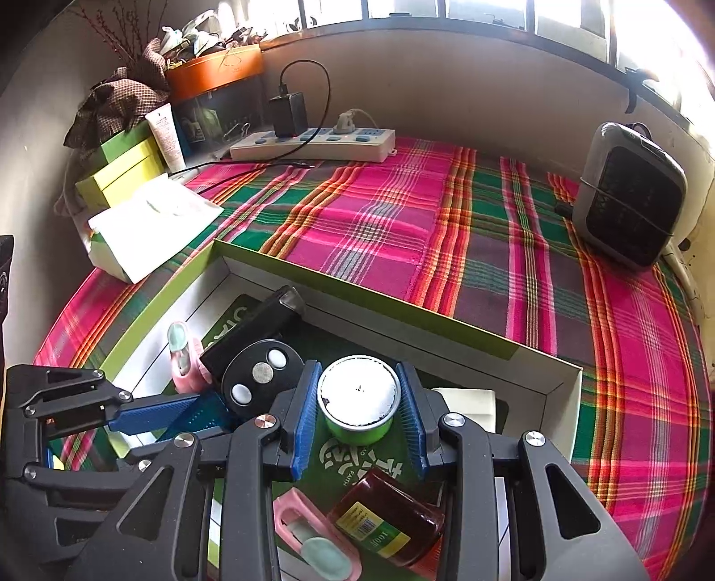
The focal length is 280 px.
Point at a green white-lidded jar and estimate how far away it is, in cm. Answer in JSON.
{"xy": [358, 390], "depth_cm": 10.7}
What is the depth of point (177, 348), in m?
0.137
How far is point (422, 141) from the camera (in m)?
0.370
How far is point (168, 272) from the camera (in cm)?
21.9
